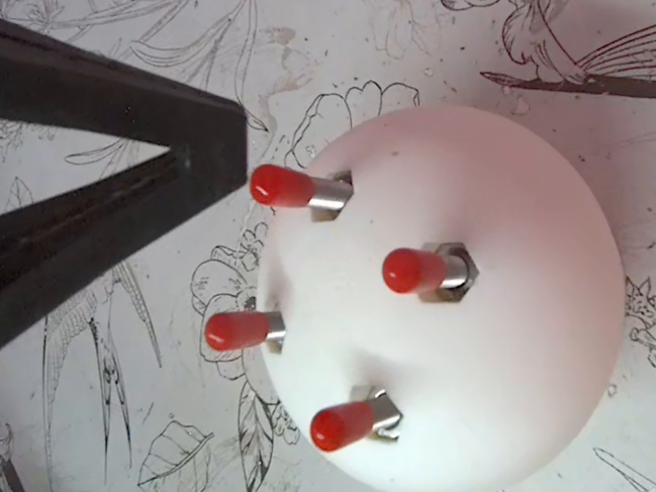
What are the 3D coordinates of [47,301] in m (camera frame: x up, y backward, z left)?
(-0.009, -0.139, 0.051)

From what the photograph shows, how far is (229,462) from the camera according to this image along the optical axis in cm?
36.1

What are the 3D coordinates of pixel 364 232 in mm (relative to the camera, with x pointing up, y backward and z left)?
(4, -181, -11)

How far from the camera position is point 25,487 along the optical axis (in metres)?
0.455

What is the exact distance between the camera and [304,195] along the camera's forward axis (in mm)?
177

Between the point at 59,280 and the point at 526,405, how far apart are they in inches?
4.46

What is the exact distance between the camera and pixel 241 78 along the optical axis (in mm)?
365

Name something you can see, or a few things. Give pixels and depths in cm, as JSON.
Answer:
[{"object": "red screw protection sleeve", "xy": [229, 331], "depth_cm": 18.6}, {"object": "white dome", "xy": [484, 346], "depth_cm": 17.2}]

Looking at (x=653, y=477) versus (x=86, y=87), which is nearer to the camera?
(x=86, y=87)

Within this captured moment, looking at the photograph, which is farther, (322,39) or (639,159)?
(322,39)

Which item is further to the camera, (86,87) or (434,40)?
(434,40)

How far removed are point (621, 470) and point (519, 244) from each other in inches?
4.81

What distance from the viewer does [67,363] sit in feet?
1.434

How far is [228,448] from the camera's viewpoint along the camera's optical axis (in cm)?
36.2

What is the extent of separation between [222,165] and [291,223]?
53 millimetres

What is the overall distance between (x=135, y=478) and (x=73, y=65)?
31.5 centimetres

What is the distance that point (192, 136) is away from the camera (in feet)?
0.459

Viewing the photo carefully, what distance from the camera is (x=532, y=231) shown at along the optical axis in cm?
17.7
